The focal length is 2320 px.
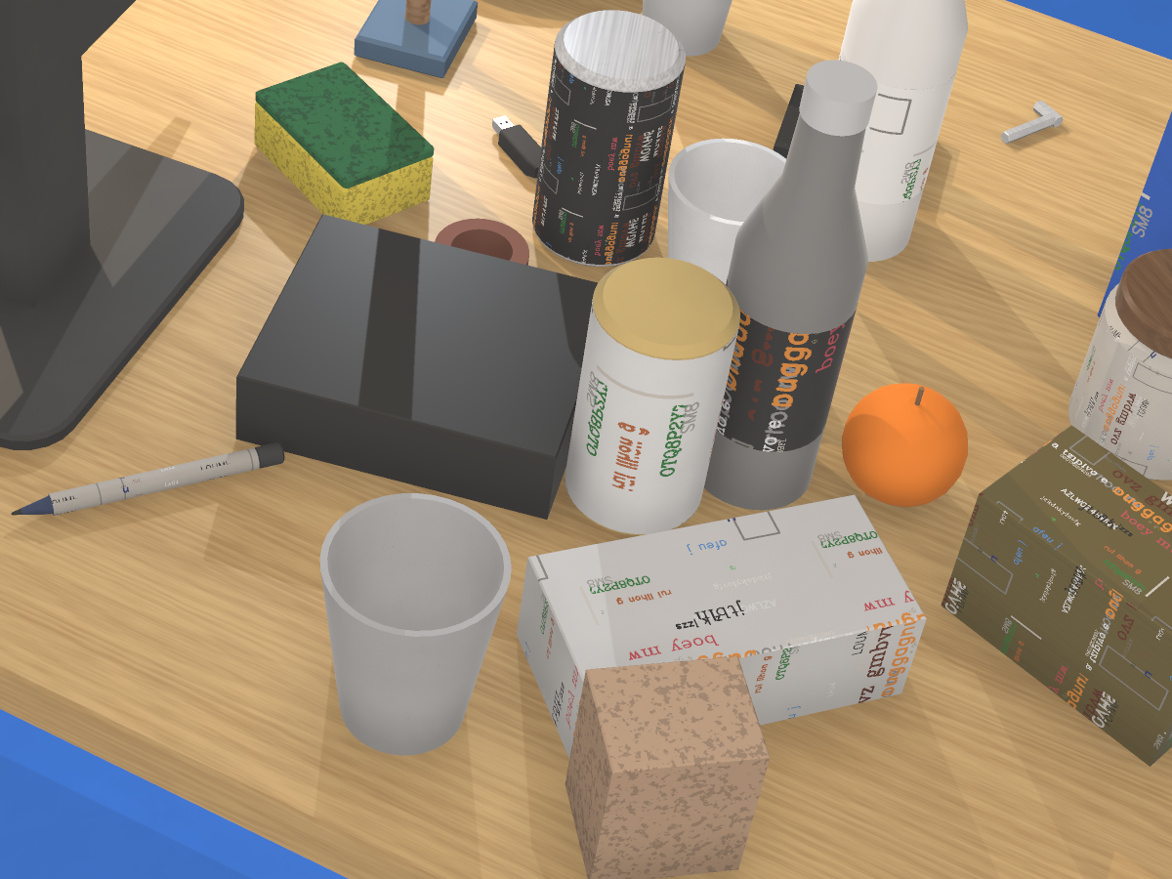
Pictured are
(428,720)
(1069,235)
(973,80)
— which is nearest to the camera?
(428,720)

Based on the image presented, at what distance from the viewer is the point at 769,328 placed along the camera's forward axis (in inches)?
40.64

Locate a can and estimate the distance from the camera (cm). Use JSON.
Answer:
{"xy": [650, 395], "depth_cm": 102.1}

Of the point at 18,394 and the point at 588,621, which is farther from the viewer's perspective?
the point at 18,394

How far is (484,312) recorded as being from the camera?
112.6 cm

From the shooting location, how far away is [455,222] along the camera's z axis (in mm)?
1207

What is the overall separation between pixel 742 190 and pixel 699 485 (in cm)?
19.4

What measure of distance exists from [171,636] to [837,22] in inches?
24.29

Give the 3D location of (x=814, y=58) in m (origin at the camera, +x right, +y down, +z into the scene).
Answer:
(0.136, -0.227, 1.381)

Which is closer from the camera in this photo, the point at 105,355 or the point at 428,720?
the point at 428,720

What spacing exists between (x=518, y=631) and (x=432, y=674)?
104 millimetres

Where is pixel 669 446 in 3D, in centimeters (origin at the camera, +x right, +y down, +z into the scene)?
(3.8, 0.3, 104.5)

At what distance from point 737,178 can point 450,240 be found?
0.152m

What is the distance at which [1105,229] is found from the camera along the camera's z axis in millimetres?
1297

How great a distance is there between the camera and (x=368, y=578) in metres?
0.983

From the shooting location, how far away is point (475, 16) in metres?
1.361

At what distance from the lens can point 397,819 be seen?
0.962 m

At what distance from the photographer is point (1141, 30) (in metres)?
3.038
